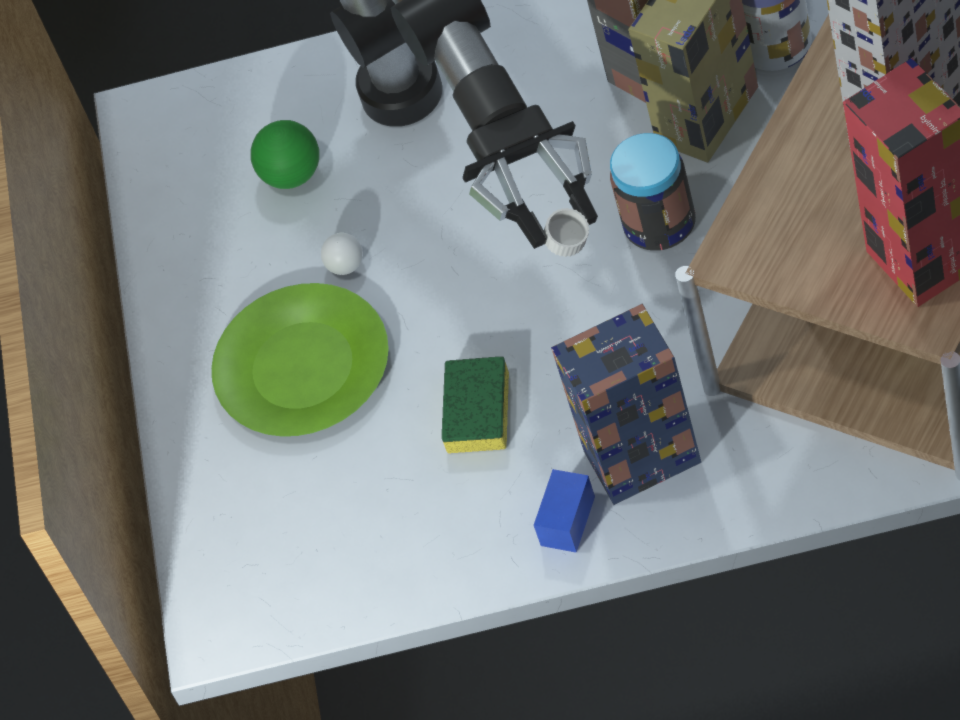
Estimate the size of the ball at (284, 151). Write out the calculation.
Real size: about 6.5 cm
Endpoints: (284, 120), (284, 188)
Size in the image = 188 - 120 = 68 px
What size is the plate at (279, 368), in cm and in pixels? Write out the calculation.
Real size: about 16.7 cm
Endpoints: (219, 399), (380, 319)
Size in the image = sqrt((380 - 219)^2 + (399 - 319)^2) = 180 px
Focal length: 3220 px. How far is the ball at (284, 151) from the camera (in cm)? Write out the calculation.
Distance = focal length * real size / size in the image = 3220 * 6.5 / 68 = 307.8 cm
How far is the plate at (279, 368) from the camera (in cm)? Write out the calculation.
Distance = focal length * real size / size in the image = 3220 * 16.7 / 180 = 298.7 cm
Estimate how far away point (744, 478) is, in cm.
285.0
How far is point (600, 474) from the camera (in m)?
2.846
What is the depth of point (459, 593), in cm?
284.2
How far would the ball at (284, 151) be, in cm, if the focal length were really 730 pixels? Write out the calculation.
Distance = focal length * real size / size in the image = 730 * 6.5 / 68 = 69.8 cm
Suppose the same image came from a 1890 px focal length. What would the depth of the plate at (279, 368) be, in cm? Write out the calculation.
Distance = focal length * real size / size in the image = 1890 * 16.7 / 180 = 175.3 cm
